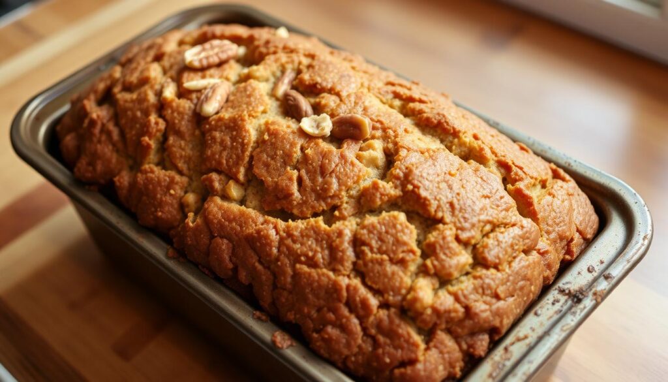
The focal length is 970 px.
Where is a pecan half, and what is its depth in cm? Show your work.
Location: (211, 53)
Edge pixels: (185, 60), (238, 47)
Span in pixels = sqrt((238 - 185)^2 + (60 - 47)^2) = 55 px
Real span ≈ 3.1 cm
Depth = focal length * real span / span in pixels = 970 * 3.1 / 55 = 54.7 cm
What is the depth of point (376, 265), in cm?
46.8
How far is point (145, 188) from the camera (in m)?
0.520
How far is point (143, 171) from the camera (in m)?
0.524
